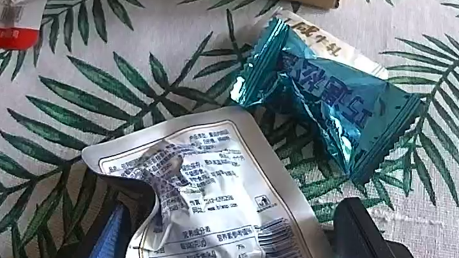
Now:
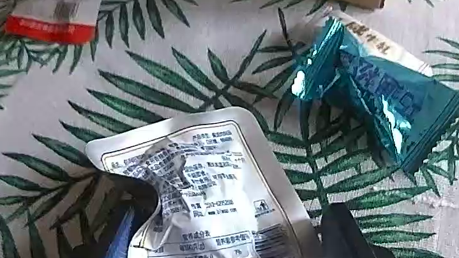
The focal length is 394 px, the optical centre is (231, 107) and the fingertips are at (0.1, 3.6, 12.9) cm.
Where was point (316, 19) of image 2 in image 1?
[264, 20]
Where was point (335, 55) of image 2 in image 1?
[277, 57]
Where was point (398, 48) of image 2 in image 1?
[349, 50]
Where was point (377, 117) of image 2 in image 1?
[323, 123]
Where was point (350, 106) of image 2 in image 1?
[295, 113]
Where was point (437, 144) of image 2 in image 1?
[391, 151]
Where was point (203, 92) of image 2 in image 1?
[141, 98]
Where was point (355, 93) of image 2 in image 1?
[298, 98]
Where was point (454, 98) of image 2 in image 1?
[409, 101]
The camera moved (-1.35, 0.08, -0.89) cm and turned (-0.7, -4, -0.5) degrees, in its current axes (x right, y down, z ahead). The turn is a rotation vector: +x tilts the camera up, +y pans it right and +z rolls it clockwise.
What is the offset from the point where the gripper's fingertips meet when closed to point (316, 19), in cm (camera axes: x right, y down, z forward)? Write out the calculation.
Same point in image 1: (264, 20)
Lens distortion: too large to triangulate
Estimated depth ≈ 20.3 cm
Right of the camera ≈ 4.5 cm
Down from the camera ≈ -4.7 cm
From the fingertips = (right, down, depth) − fingertips = (4.5, -4.7, 20.3) − (0.1, 3.6, 12.9) = (4.4, -8.3, 7.4) cm
Between the fingers? no
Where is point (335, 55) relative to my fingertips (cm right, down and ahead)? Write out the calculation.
Same point in image 1: (277, 57)
Lens distortion: too large to triangulate
Estimated depth ≈ 15.1 cm
Right of the camera ≈ 4.1 cm
Down from the camera ≈ -2.1 cm
From the fingertips = (right, down, depth) − fingertips = (4.1, -2.1, 15.1) − (0.1, 3.6, 12.9) = (4.0, -5.7, 2.2) cm
Between the fingers? no
